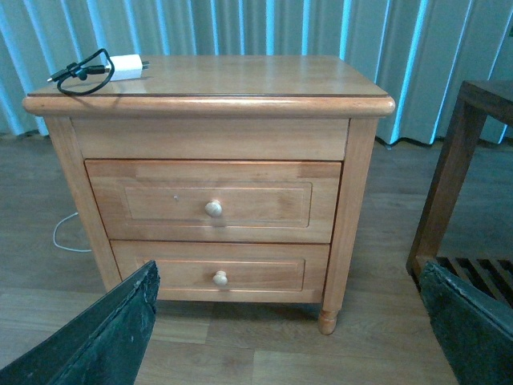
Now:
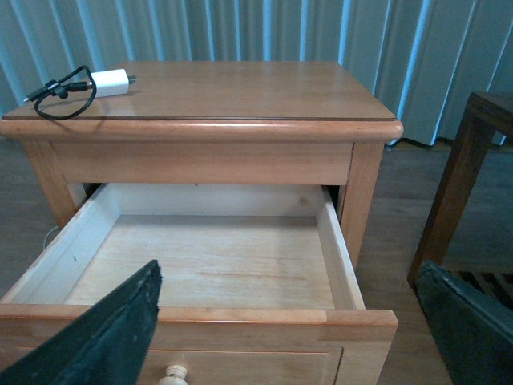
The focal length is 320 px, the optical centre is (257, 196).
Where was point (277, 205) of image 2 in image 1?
hidden
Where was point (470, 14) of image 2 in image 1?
[467, 15]
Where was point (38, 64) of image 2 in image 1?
[49, 64]
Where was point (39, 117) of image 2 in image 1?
[62, 94]
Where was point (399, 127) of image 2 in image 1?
[391, 103]
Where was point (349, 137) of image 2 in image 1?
[345, 112]
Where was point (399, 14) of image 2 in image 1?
[398, 15]
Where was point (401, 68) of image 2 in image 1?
[400, 68]
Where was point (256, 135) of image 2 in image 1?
[260, 111]
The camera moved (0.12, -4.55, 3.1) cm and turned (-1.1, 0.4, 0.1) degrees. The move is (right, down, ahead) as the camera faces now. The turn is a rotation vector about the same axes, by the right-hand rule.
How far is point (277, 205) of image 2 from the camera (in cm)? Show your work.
In image 1: hidden, so can't triangulate
Depth by eye: about 52.7 cm
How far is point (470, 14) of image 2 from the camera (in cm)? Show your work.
In image 1: (467, 15)
Lens distortion: small
With the camera's turn undone = (467, 15) rotated by (1.1, -0.4, -0.1) degrees = (466, 7)
Shift in y = 7 - 14 = -7 px, too small to triangulate
Depth by eye: about 123.3 cm
